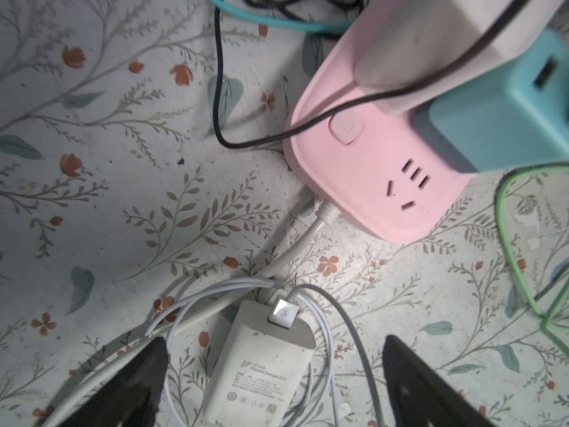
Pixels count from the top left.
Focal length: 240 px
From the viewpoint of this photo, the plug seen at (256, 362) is 126 millimeters away.
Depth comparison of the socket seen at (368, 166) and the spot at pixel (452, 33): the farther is the socket seen at (368, 166).
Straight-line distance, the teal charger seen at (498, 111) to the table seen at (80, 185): 195 millimeters.
